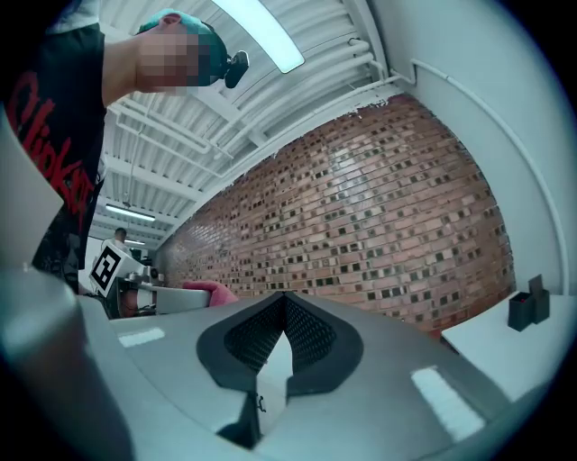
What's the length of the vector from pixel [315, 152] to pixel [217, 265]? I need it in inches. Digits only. 65.1
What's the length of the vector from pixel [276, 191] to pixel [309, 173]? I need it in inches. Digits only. 14.1
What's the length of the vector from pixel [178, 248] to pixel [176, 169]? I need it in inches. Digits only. 71.3
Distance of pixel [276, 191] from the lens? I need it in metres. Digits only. 1.270
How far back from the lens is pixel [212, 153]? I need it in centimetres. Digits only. 174.7
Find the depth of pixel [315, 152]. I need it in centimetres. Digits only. 112.6
